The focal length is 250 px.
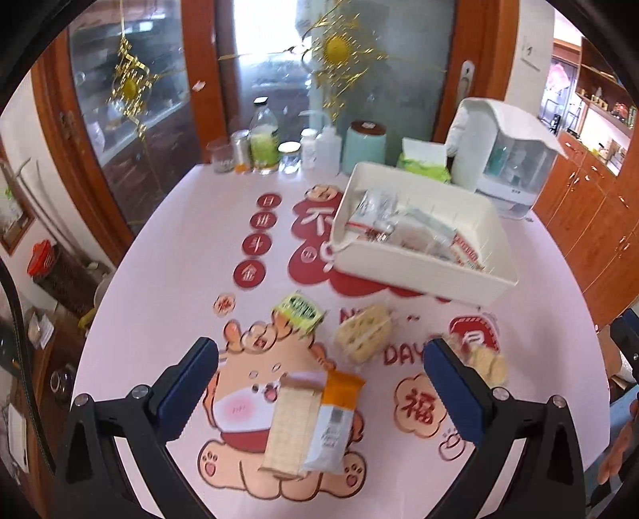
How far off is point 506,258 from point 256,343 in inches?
16.95

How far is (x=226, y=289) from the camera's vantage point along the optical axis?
1.224 feet

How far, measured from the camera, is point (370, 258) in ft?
1.135

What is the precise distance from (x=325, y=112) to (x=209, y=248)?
456mm

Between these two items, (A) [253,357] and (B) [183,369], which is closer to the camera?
(B) [183,369]

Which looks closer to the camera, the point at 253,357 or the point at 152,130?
the point at 253,357

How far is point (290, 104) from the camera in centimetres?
53.6

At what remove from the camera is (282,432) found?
235 millimetres

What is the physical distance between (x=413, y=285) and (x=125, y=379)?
1.562ft

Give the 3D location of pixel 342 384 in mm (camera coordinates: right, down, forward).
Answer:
(29, 132, 263)

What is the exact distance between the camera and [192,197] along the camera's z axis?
1.749 ft

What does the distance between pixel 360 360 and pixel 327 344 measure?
0.177 feet

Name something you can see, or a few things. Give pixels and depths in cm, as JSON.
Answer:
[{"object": "tissue pack", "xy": [423, 160], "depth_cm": 53.9}, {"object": "white covered appliance", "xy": [507, 156], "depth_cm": 41.1}, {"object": "green packet", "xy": [298, 311], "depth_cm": 33.4}, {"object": "orange-and-white packet", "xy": [336, 423], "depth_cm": 23.4}, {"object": "teal canister", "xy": [366, 146], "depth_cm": 51.3}, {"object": "wafer pack", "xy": [292, 427], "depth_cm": 23.9}]

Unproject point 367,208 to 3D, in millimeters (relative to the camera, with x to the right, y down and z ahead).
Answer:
(90, -114, 435)

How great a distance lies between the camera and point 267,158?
561 millimetres

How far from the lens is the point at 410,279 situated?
1.175 feet

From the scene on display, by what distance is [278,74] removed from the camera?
0.466m

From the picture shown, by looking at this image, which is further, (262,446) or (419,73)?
(419,73)
